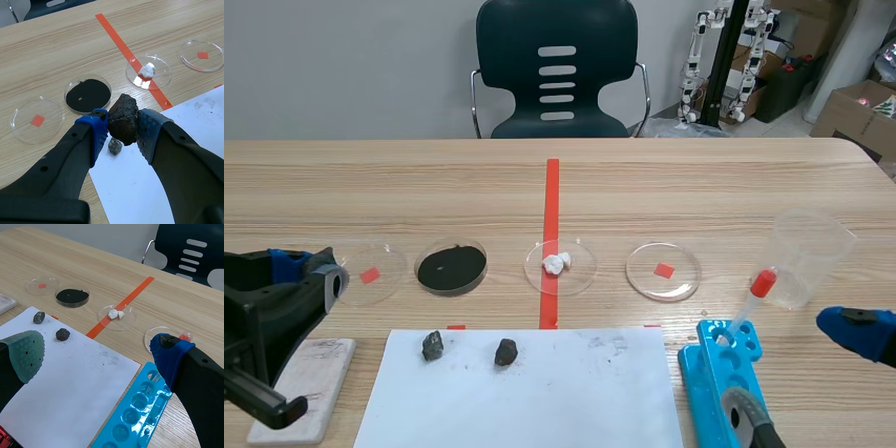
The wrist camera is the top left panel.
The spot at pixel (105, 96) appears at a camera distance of 13.5 inches.
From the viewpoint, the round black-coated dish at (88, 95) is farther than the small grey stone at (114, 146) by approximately 2.5 inches.
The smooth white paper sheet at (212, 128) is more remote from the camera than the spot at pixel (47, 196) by 9.9 inches.
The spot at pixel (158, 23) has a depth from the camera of 18.1 inches.
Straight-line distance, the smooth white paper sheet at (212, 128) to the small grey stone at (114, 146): 6.7 inches.
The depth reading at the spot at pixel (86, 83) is 14.1 inches.
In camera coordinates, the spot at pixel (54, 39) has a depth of 16.9 inches.
